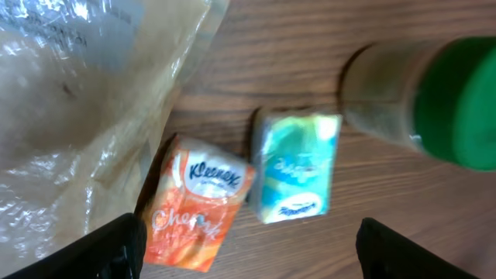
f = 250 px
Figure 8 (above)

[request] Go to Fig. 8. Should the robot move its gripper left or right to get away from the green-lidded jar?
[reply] left
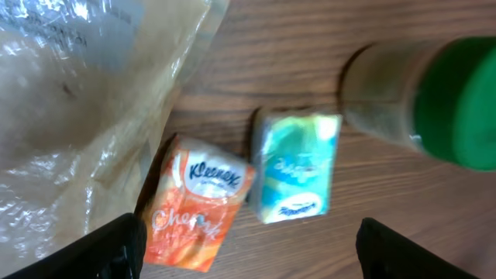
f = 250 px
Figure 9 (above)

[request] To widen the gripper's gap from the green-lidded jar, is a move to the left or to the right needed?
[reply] left
